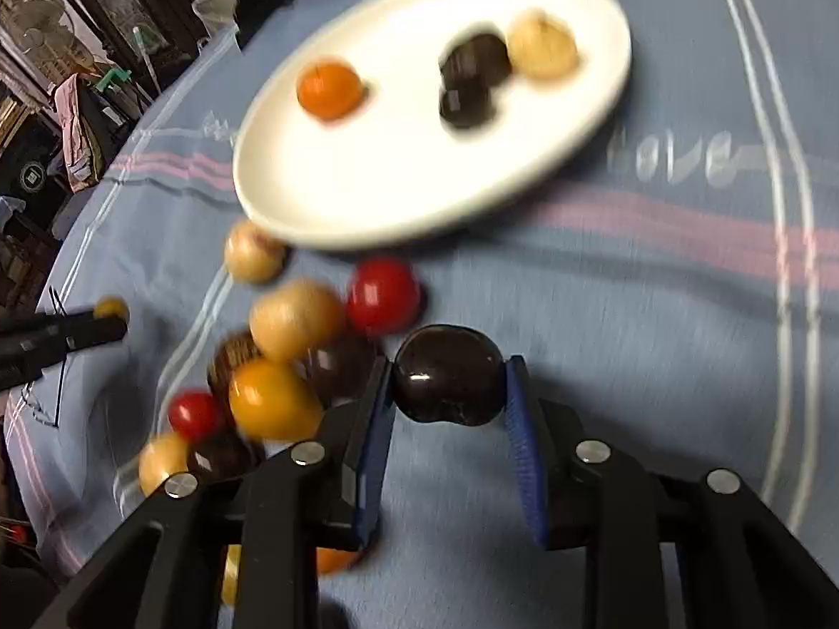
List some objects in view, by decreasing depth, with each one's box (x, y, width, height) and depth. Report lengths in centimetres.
- orange ball: [296, 58, 69, 63]; 26.3 cm
- beige ball: [224, 220, 62, 65]; 22.7 cm
- beige ball: [507, 11, 73, 70]; 21.0 cm
- yellow ball: [93, 296, 36, 28]; 20.7 cm
- red ball: [346, 257, 75, 79]; 18.0 cm
- red ball: [168, 389, 57, 55]; 17.9 cm
- beige ball: [249, 278, 97, 84]; 17.5 cm
- orange ball: [138, 432, 51, 64]; 16.9 cm
- orange ball: [229, 359, 93, 84]; 16.2 cm
- orange ball: [316, 547, 46, 29]; 12.6 cm

